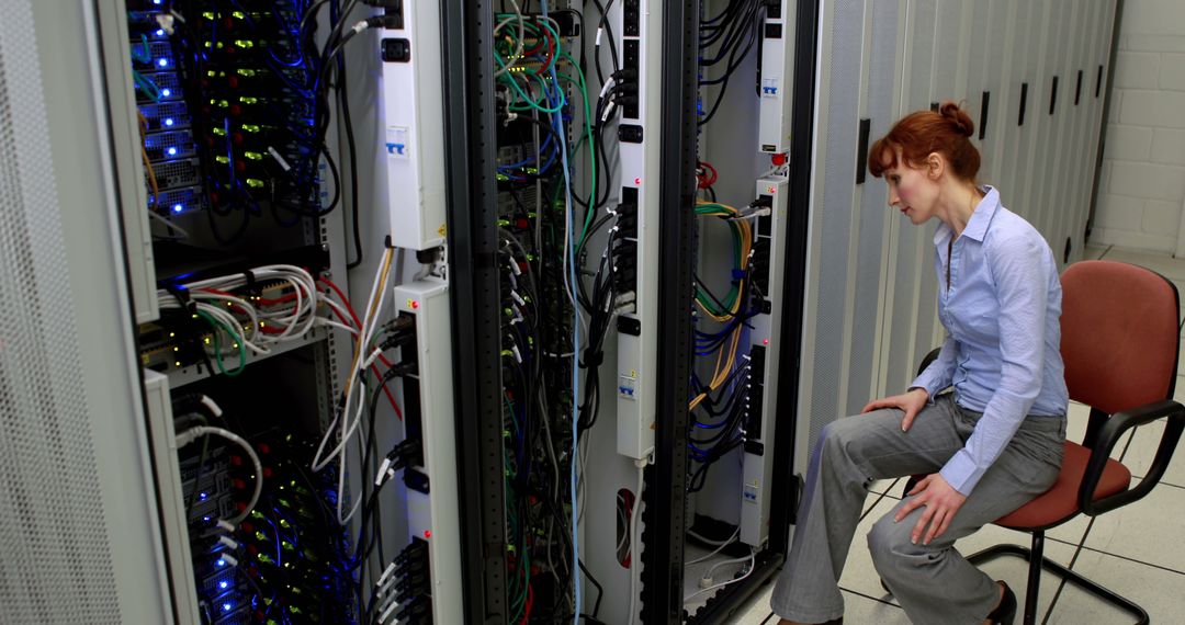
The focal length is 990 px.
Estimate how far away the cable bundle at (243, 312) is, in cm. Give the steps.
Edge pixels: (165, 328), (320, 293)
Real size ≈ 28.1 cm
Size in the image = √((320 − 165)² + (328 − 293)²) = 159 px
Depth = focal length × real size ÷ size in the image = 990 × 28.1 ÷ 159 = 175.0 cm
